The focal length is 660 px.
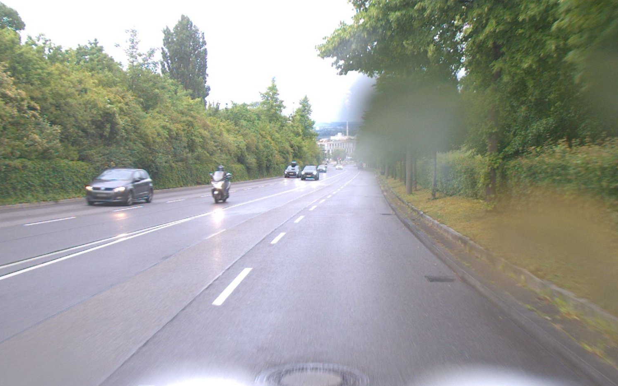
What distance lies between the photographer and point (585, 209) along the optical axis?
10.7 metres

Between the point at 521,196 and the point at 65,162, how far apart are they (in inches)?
811

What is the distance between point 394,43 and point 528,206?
15.1ft

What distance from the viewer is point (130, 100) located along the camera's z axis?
132 ft

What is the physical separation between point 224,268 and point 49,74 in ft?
74.1

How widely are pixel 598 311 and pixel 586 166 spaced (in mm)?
5081

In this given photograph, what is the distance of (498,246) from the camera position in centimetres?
1042

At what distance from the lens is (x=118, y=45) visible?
44.0 metres

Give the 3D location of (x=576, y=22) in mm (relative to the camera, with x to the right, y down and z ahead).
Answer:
(2735, -1662, 6625)

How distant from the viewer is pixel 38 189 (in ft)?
84.2

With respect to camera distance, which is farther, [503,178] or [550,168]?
[503,178]

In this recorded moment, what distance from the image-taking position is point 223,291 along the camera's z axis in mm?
8611

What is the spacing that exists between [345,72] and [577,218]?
704 cm

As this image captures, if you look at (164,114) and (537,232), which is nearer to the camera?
(537,232)

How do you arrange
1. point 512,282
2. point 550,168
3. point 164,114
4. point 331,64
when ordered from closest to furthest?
point 512,282 < point 550,168 < point 331,64 < point 164,114

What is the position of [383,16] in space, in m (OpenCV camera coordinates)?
(1.69, -3.82, 14.94)

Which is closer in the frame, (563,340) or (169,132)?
(563,340)

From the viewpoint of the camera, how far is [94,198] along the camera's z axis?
29.8m

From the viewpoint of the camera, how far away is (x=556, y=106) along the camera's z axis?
19680 millimetres

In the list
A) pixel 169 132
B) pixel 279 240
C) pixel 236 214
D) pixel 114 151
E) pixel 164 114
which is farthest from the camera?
pixel 164 114

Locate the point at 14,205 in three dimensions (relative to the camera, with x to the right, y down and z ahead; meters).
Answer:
(-10.08, 0.40, 23.32)

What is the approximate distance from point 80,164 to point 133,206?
19.7 feet

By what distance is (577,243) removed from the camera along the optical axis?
9.03 meters
